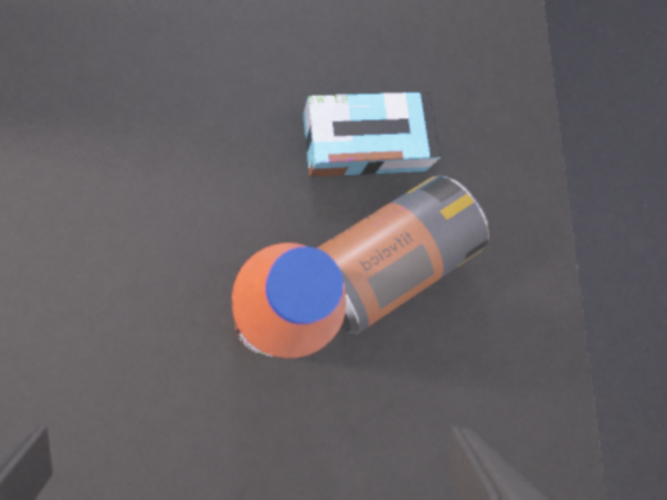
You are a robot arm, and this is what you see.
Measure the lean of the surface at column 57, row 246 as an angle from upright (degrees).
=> 90 degrees
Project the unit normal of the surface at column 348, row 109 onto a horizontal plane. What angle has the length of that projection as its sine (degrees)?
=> 0 degrees
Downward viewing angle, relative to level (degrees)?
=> 74 degrees
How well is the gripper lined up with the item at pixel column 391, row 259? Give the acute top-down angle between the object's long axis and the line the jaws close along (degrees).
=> 33 degrees
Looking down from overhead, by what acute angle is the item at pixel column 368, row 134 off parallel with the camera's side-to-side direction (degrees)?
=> 6 degrees
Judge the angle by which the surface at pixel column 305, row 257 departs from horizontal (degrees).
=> 0 degrees
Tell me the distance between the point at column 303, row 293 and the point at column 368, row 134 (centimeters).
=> 22cm
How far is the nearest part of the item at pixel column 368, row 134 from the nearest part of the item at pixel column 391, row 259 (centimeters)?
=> 2cm
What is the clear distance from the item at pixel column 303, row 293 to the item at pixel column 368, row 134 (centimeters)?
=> 9cm
